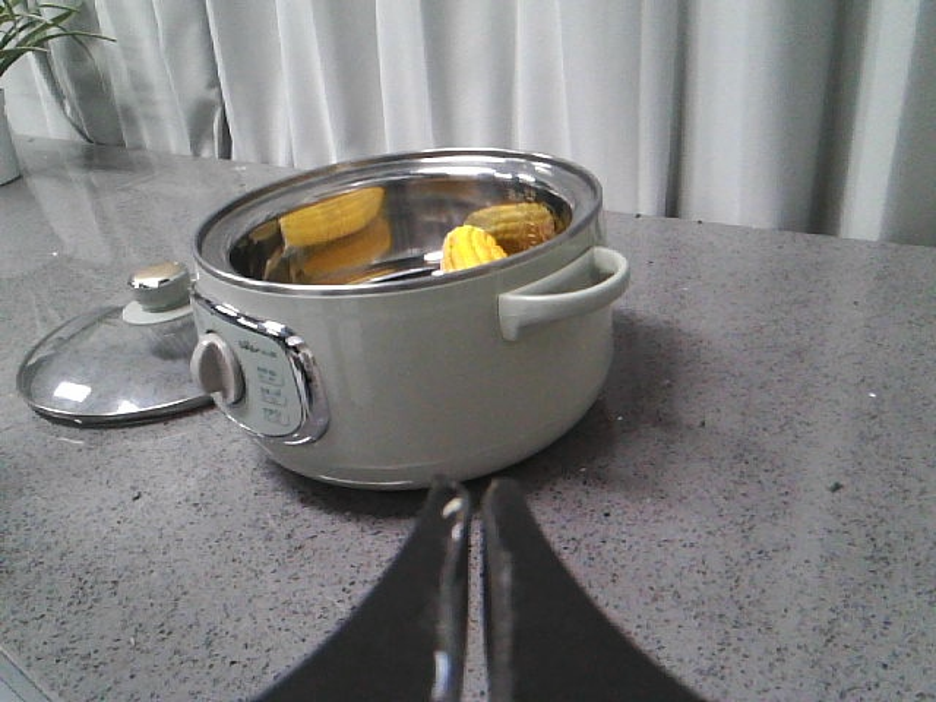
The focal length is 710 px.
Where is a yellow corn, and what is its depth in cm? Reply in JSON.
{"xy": [340, 215], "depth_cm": 50.8}
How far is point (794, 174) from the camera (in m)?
0.65
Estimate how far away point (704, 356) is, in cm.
49.5
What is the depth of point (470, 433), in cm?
36.3
